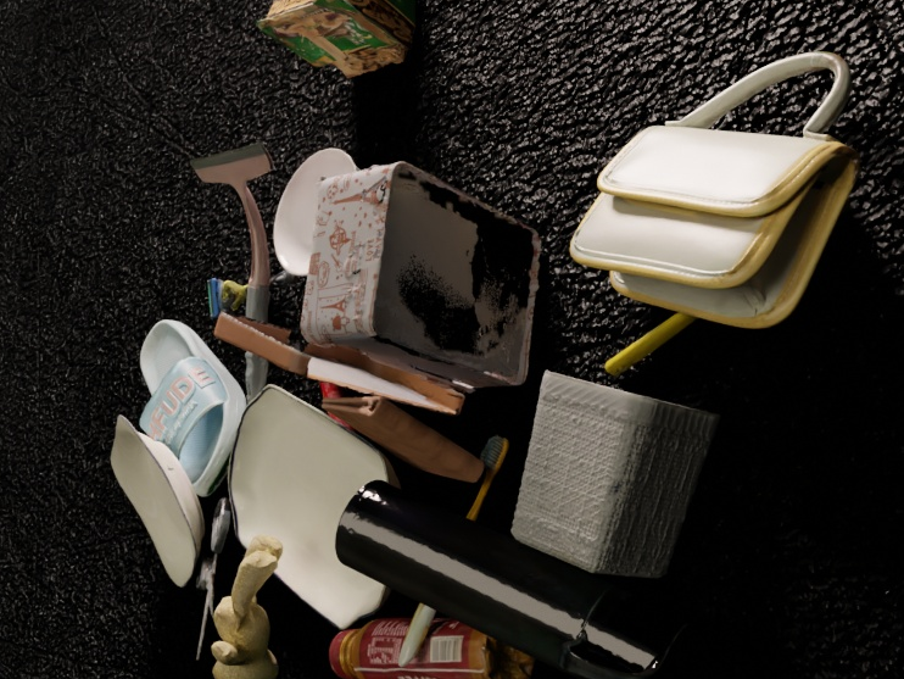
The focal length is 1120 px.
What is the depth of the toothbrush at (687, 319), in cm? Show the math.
Edges: (613, 376), (839, 185)
Real span across the view ≈ 19.5 cm
Span in the image = √((839 - 613)² + (376 - 185)²) = 296 px
Distance = focal length · real span / span in the image = 1120 · 19.5 / 296 = 73.8 cm
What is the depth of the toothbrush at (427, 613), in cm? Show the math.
Edges: (502, 436), (403, 666)
Real span across the view ≈ 18.5 cm
Span in the image = √((502 - 403)² + (666 - 436)²) = 250 px
Distance = focal length · real span / span in the image = 1120 · 18.5 / 250 = 82.9 cm
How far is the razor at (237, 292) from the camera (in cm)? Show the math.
Edges: (206, 289), (299, 279)
Real span across the view ≈ 9.6 cm
Span in the image = √((299 - 206)² + (289 - 279)²) = 94 px
Distance = focal length · real span / span in the image = 1120 · 9.6 / 94 = 114.4 cm
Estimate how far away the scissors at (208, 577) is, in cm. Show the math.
Edges: (229, 503), (196, 660)
Real span across the view ≈ 15.0 cm
Span in the image = √((229 - 196)² + (660 - 503)²) = 160 px
Distance = focal length · real span / span in the image = 1120 · 15.0 / 160 = 105.0 cm
